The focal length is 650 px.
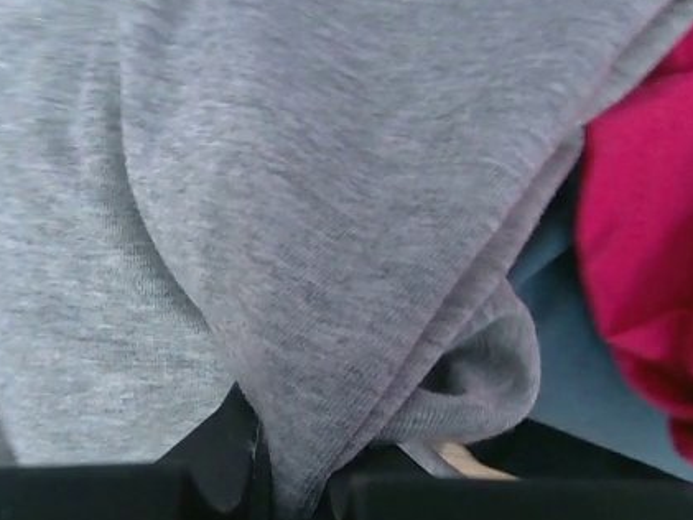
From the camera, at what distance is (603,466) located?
19.5cm

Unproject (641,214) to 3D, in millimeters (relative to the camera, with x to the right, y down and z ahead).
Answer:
(64, -10, 145)

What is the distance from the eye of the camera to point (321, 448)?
93mm

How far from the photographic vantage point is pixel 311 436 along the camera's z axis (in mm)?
95

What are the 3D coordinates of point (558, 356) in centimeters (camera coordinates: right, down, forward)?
(5.3, 2.4, 16.4)

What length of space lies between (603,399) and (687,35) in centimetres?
8.6

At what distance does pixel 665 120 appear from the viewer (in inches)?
5.54

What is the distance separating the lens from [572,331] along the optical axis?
162mm

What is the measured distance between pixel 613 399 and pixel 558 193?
54 millimetres

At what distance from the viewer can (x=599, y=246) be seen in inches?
5.82

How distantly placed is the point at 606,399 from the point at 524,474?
48 millimetres

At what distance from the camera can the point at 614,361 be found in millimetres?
160

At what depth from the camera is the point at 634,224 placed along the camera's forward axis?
145 mm

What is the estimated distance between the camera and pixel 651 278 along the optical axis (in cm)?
14.6

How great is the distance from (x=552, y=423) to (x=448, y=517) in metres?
0.157

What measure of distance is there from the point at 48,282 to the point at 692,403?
0.167m

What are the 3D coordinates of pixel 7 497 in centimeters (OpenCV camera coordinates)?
(-1.8, 1.2, 3.2)
